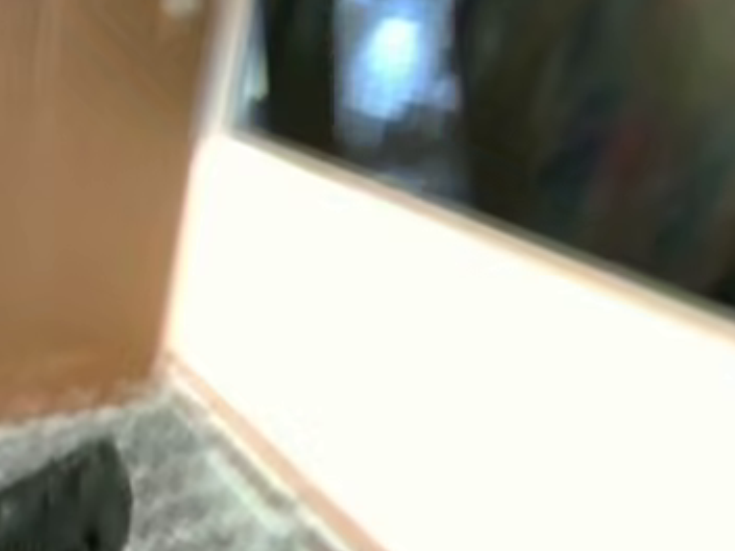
How far is the spot at 370,368 from where the picture was taken?
30.7 inches.
What's farther from the viewpoint: the spot at 157,151 or the spot at 464,539?
I'd go with the spot at 157,151.
Tell me how far into the scene the spot at 180,405 sits, measured from the camera.
Maybe 38.7 inches.
what is distance of the spot at 251,103 to the camera
The depth is 43.1 inches.
i need the depth for the spot at 320,151
Maybe 40.2 inches.
Taking depth into account, what's the distance between the spot at 370,368 and the spot at 180,405?
Roughly 13.3 inches.
depth of the spot at 245,99
I'd say 42.7 inches.
